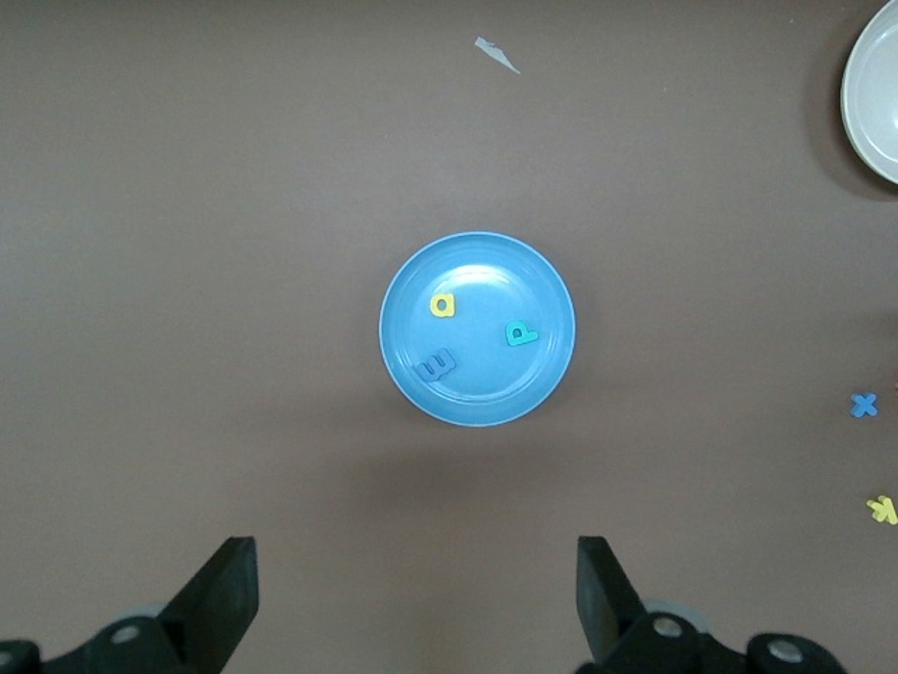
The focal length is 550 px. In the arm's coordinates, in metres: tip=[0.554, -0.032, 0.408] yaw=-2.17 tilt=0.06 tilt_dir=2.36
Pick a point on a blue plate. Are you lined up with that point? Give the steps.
Blue plate: pixel (479, 330)
Where the gripper would land: (448, 343)
Offset right in the picture ≈ 0.033 m
Offset up in the picture ≈ 0.013 m
Picture right, in the arm's axes = (cos(yaw), sin(yaw)) = (cos(-2.17), sin(-2.17)) = (-0.564, -0.826)
Picture up, in the arm's axes = (-sin(yaw), cos(yaw)) = (0.826, -0.564)
Move = offset right * picture right + offset up * picture up = 0.033 * (-0.564, -0.826) + 0.013 * (0.826, -0.564) = (-0.008, -0.035) m
Target = tip + move = (0.554, -0.032) + (-0.008, -0.035) = (0.546, -0.067) m
Distance to move = sqrt((-0.008)^2 + (-0.035)^2) = 0.036 m
Lined up (within 0.02 m)? 0.036 >= 0.02, so no
